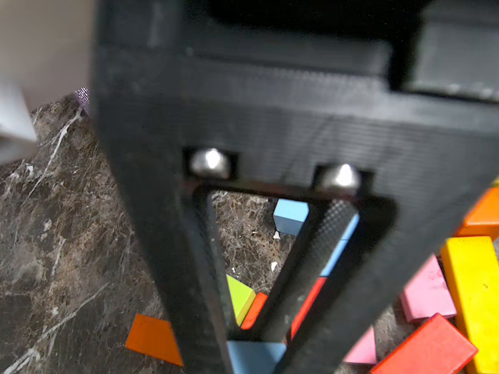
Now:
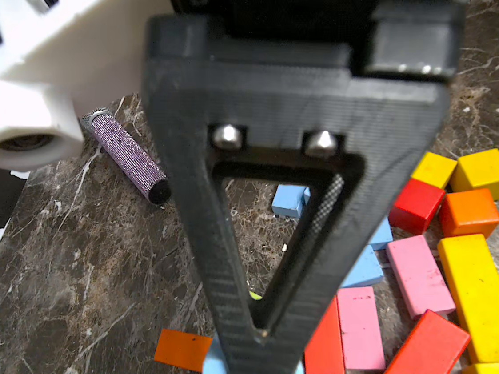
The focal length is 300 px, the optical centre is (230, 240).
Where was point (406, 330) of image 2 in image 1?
[402, 334]
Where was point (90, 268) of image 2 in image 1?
[61, 241]
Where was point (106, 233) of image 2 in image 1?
[82, 204]
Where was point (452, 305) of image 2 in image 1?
[452, 310]
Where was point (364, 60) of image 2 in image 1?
moved
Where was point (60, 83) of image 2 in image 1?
moved
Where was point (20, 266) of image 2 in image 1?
out of view
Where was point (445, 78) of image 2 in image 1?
moved
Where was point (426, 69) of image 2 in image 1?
moved
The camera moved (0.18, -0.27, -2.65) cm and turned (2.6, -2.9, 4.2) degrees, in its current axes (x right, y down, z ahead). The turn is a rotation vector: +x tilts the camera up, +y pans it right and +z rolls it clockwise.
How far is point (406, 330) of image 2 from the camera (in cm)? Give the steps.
In image 1: (402, 334)
Lens distortion: small, but non-square pixels can throw off triangulation
Depth by eye ≈ 23.9 cm
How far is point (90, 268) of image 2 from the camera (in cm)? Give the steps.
In image 1: (61, 241)
Lens distortion: small
Without the rotation = (61, 241) rotated by (-2.6, 2.9, -4.2) degrees = (81, 266)
Parallax in x = 81 − 90 = -9 px, too small to triangulate
Depth by eye ≈ 38.2 cm
